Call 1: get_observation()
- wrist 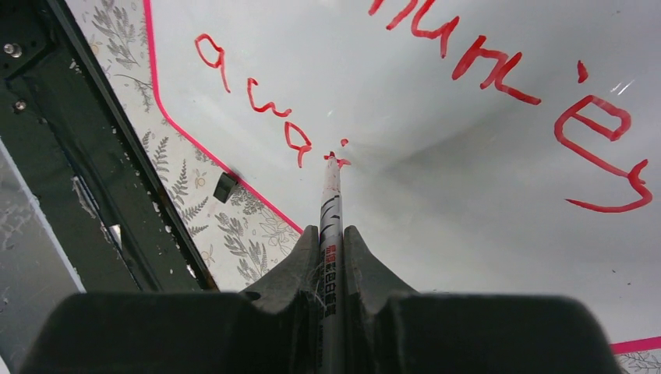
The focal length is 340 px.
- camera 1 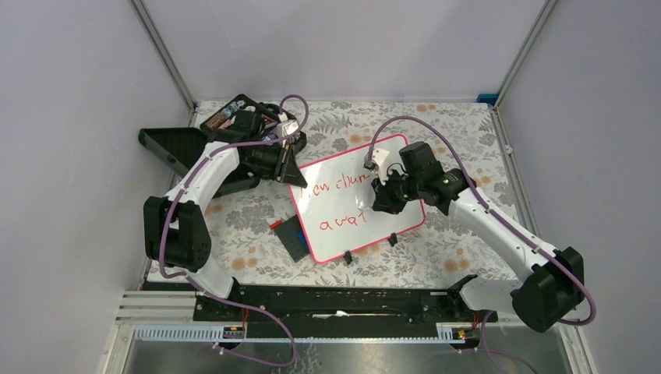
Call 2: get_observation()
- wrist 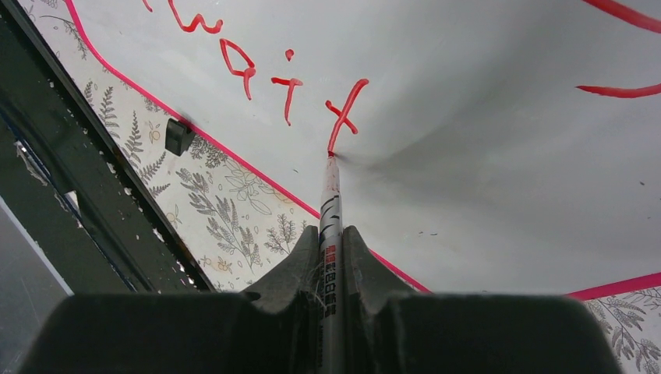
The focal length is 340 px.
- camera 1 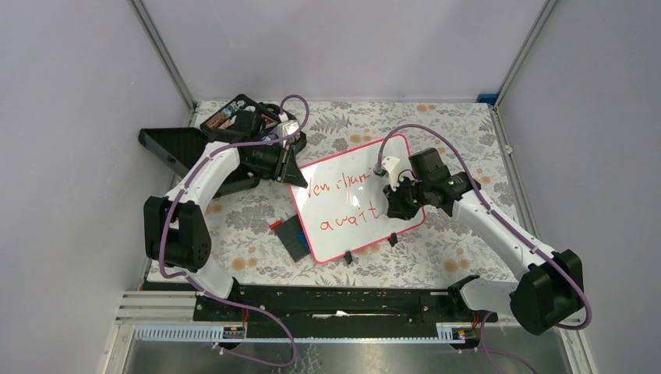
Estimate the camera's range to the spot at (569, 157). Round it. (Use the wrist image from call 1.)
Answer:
Approximately 14 centimetres.
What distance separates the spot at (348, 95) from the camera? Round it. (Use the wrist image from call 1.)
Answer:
About 18 centimetres from the camera.
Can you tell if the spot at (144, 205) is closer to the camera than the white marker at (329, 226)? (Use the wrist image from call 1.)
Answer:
No.
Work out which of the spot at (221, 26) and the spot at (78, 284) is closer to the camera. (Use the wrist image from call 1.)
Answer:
The spot at (221, 26).
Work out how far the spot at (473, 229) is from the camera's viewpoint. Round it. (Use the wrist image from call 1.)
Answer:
The depth is 19 centimetres.
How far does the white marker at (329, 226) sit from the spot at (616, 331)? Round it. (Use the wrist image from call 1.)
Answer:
~17 centimetres
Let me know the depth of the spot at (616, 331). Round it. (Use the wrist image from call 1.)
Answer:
About 18 centimetres from the camera.
